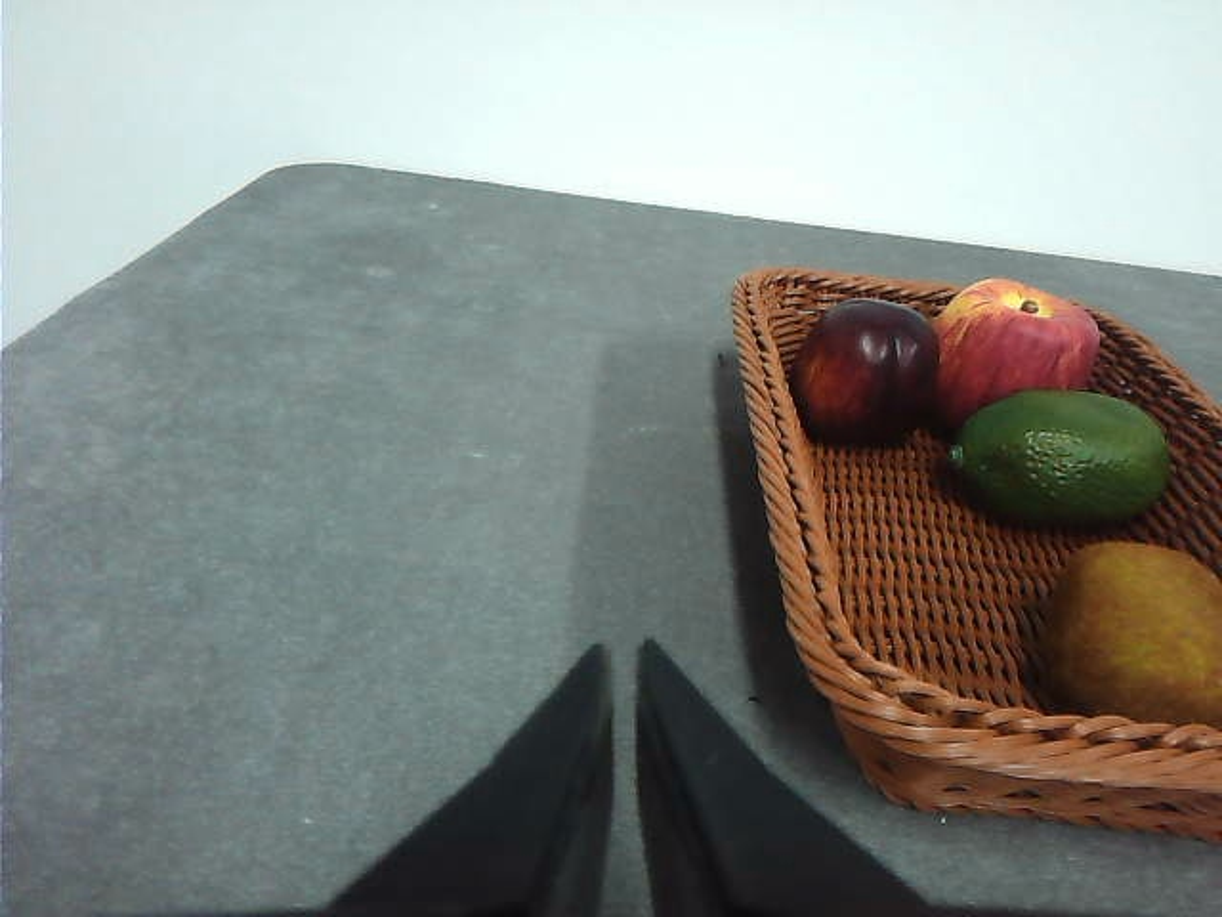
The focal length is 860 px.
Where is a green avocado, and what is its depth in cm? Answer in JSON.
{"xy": [1062, 455], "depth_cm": 32.7}
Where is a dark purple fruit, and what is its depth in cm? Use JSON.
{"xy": [865, 367], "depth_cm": 36.6}
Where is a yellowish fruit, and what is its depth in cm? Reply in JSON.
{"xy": [1135, 629], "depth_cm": 24.7}
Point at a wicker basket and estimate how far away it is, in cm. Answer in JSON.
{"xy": [842, 661], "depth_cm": 20.8}
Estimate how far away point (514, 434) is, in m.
0.39
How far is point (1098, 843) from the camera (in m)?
0.24
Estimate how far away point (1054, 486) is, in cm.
32.9
